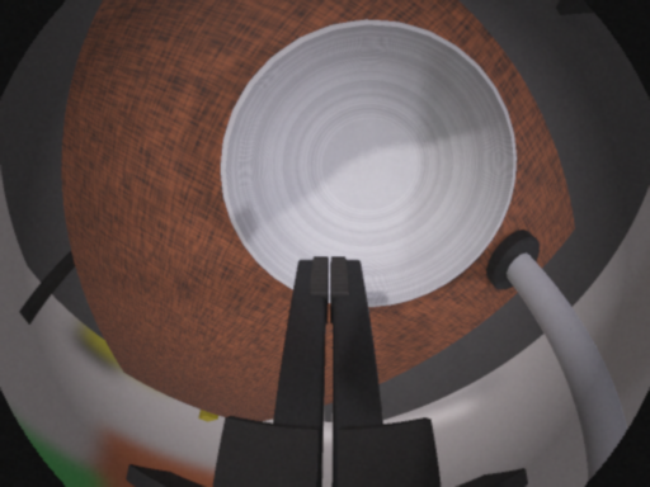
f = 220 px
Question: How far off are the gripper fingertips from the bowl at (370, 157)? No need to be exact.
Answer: 11 cm away.

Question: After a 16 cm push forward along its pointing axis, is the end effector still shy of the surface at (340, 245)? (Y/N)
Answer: N.

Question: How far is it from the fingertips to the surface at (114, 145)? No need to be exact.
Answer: approx 26 cm

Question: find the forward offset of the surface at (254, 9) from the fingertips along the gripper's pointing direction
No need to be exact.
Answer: 10 cm along the approach axis.

